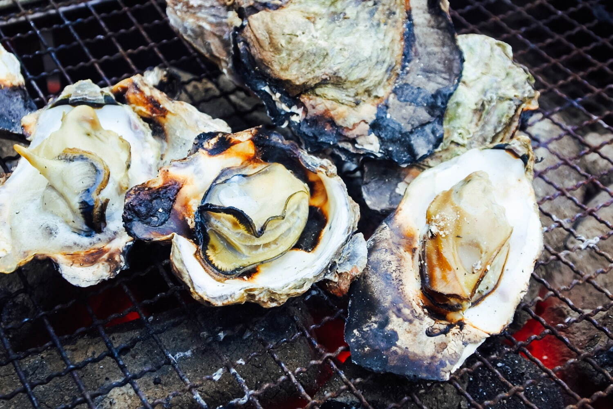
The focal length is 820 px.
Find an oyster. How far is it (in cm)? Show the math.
Position in the image: (448, 265)
Edges: (380, 371), (527, 138)
Span in the image = √((527 - 380)² + (371 - 138)²) = 275 px
True span ≈ 11.5 cm
Distance from the camera = focal length · true span / span in the image = 820 · 11.5 / 275 = 34.3 cm
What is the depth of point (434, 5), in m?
0.386
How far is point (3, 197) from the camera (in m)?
0.352
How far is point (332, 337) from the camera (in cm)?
38.6
